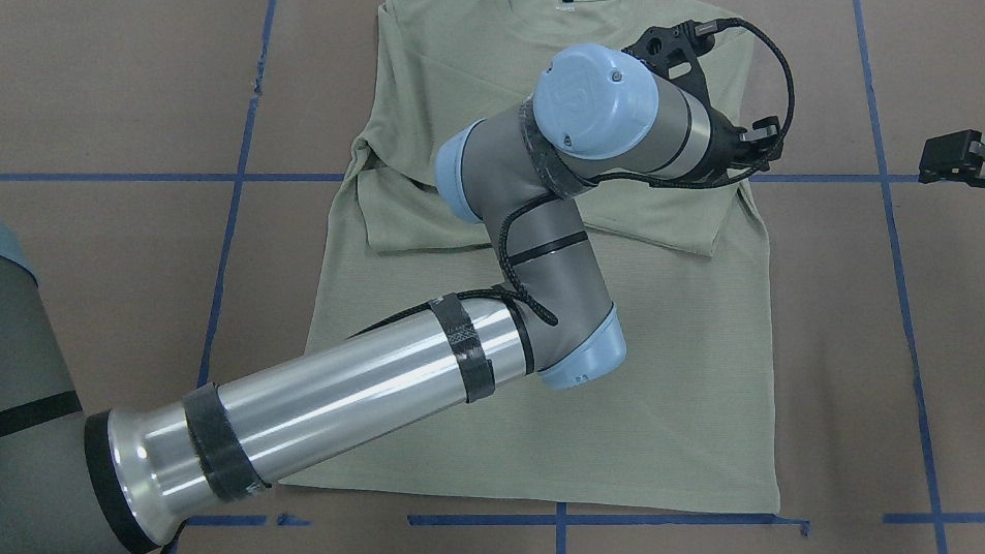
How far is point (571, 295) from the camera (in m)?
0.55
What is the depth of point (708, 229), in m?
0.87
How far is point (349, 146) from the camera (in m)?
0.91
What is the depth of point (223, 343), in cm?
82.1
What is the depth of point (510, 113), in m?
0.55
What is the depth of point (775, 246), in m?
0.86
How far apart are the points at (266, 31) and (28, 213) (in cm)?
36.4
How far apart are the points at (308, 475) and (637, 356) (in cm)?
37.5
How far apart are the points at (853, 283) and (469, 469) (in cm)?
48.9
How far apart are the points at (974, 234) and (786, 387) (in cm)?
31.3
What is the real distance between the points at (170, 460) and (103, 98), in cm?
68.8
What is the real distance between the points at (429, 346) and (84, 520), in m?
0.22
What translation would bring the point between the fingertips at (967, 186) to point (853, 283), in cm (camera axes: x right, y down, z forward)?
-4.2, 9.6, 17.6
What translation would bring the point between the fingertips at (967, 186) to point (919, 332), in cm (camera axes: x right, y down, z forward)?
2.4, 15.1, 15.0
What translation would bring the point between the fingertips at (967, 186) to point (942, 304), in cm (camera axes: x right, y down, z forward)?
6.0, 12.0, 17.0
